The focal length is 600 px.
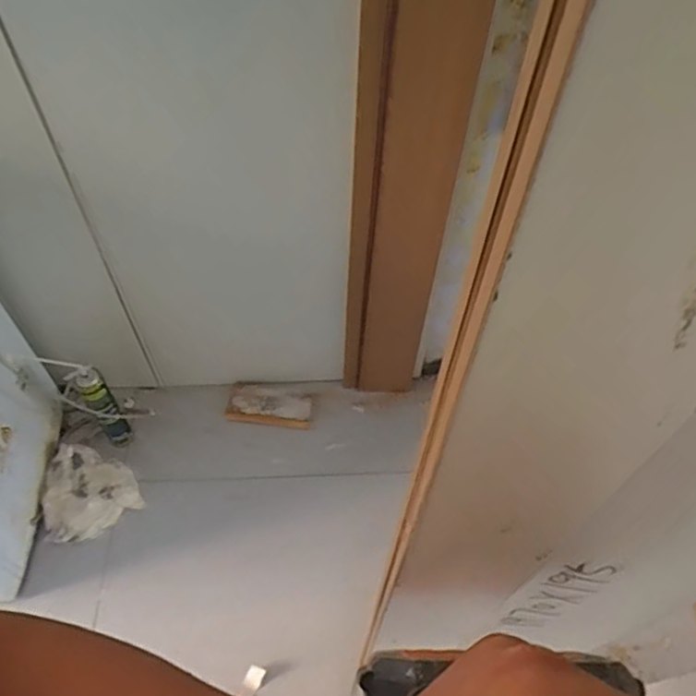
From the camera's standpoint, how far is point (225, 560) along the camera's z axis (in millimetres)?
1449

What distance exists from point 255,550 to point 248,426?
364 mm

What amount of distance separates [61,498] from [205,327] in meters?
0.596

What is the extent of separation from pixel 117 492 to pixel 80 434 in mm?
259

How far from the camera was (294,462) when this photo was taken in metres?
1.641

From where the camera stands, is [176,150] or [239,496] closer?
[176,150]

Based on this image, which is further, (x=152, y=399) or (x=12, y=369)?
(x=152, y=399)

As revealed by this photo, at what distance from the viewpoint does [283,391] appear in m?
1.774

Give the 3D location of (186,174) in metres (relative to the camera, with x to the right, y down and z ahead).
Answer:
(-0.325, -0.351, 1.211)

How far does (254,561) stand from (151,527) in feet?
1.008

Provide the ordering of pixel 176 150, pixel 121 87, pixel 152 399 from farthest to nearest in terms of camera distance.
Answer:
pixel 152 399
pixel 176 150
pixel 121 87

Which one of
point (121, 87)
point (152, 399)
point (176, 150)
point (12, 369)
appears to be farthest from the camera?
point (152, 399)

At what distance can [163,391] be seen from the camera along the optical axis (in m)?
1.803

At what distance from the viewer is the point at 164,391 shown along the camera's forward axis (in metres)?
1.802

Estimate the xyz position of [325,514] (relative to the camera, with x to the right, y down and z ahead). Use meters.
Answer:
(-0.055, 0.404, 1.453)

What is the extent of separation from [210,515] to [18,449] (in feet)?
1.596

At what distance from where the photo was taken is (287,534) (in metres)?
1.468

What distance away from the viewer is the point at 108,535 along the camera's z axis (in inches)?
59.83

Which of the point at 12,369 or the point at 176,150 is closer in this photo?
the point at 176,150

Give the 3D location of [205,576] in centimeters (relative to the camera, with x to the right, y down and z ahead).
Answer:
(-33.9, 54.3, 142.6)

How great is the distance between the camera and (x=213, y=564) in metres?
1.452

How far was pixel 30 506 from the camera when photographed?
145.6 cm

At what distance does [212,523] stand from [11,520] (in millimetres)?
460
